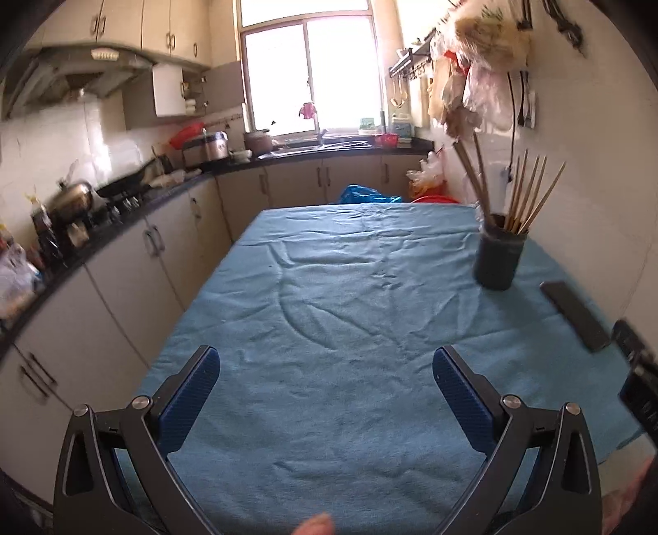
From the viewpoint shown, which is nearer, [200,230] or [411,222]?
[411,222]

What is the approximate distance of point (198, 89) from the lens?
1.515 m

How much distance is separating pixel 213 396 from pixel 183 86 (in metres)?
2.148

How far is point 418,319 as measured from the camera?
0.996 ft

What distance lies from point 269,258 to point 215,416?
0.313 meters

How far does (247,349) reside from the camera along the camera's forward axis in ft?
0.923

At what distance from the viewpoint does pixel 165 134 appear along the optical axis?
148.3cm

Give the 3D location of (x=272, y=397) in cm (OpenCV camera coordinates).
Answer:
(-5.4, 12.1, 22.6)

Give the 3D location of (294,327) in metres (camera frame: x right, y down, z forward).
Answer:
(-0.041, 0.066, 0.310)

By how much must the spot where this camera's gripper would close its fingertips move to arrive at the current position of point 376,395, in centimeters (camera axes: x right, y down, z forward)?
(4.8, 8.1, 9.1)

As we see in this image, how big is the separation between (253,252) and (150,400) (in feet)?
1.471

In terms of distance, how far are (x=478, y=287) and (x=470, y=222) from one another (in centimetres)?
28.2

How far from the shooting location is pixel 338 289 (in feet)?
1.215

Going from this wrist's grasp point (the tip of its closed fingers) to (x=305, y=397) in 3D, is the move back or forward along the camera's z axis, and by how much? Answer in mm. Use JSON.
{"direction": "forward", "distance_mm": 95}

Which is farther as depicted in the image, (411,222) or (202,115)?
(202,115)

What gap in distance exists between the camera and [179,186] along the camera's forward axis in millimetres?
1111

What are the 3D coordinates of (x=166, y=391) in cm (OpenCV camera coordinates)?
(-5.7, 4.1, 7.0)

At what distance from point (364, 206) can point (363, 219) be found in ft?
0.308

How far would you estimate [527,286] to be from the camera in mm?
326

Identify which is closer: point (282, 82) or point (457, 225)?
point (457, 225)

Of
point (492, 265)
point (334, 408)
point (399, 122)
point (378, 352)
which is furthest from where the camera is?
point (399, 122)

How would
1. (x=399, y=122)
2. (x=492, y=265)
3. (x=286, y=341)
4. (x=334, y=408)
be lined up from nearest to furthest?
1. (x=334, y=408)
2. (x=286, y=341)
3. (x=492, y=265)
4. (x=399, y=122)

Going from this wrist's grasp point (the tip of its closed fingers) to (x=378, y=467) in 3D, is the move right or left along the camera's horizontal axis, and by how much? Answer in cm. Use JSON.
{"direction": "right", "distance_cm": 4.2}

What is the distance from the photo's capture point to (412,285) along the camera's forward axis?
36.3 centimetres

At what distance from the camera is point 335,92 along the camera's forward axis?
1.652 meters

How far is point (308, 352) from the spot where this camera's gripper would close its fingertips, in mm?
154

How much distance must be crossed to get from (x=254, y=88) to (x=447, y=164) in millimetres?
1652
